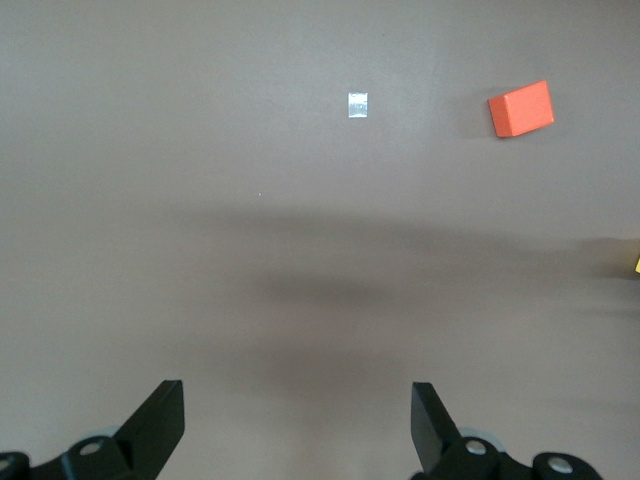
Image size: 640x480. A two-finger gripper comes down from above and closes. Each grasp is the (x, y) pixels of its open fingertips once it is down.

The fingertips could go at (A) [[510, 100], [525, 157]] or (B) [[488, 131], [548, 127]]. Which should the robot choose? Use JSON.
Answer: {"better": "B", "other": "finger_hits_object"}

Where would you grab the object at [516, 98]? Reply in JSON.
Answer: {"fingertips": [[514, 78], [519, 143]]}

